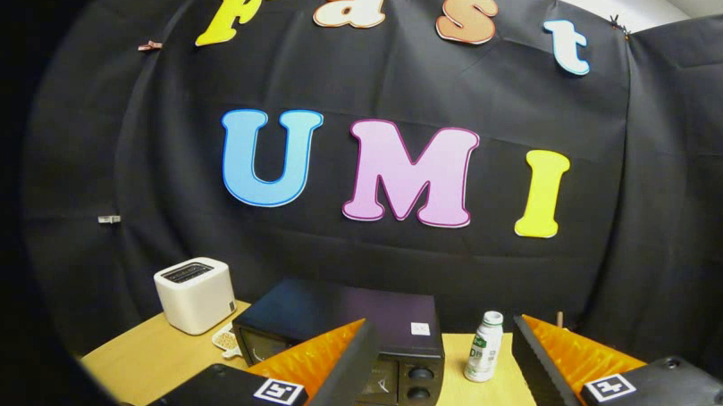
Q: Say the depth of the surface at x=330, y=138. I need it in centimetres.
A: 88.8
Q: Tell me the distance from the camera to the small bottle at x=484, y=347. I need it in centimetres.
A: 42.7
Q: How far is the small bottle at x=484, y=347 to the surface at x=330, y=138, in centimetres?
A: 76.0
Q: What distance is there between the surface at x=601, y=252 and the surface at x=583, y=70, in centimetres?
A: 85.6
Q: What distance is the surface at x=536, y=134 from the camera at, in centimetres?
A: 82.5
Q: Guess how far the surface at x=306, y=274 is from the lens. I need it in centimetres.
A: 93.2
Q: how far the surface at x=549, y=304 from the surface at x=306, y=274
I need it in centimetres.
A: 88.2
